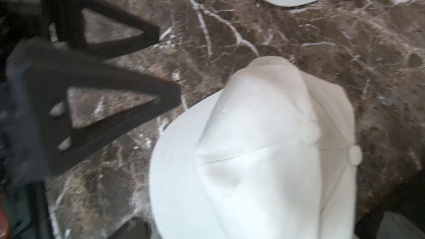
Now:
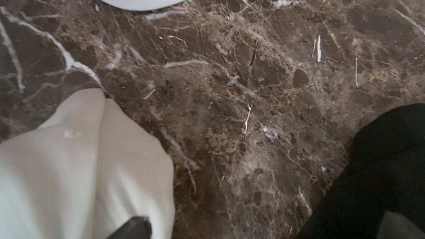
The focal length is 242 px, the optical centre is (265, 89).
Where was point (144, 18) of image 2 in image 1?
[289, 12]
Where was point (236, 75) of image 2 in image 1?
[357, 55]
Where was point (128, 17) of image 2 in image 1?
[278, 11]
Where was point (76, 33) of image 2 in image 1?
[243, 21]
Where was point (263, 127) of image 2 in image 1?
[379, 96]
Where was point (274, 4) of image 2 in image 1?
[394, 1]
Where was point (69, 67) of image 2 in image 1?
[239, 42]
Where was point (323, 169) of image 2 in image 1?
out of view
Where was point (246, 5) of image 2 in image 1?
[369, 3]
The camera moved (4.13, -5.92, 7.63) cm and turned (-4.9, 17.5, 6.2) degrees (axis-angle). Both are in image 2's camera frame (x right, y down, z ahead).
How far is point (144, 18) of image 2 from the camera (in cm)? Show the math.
Same point in image 1: (289, 12)
Lens distortion: small, but non-square pixels can throw off triangulation
Depth by eye ≈ 24.2 cm
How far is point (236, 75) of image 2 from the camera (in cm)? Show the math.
Same point in image 1: (357, 55)
Lens distortion: small
With the camera's turn undone = (357, 55) rotated by (4.9, -17.5, -6.2) degrees = (275, 31)
Parallax in y = 31 − 75 = -44 px
Pixels from centre = 31 − 89 = -58 px
Depth = (focal length × move down − pixels from centre × move ahead) ÷ parallax = (242 × (-5.92) − (-58) × 7.63) ÷ (-44) = (-1432.64 − (-442.54)) ÷ (-44) = -990.1 ÷ (-44) = 22.5 cm
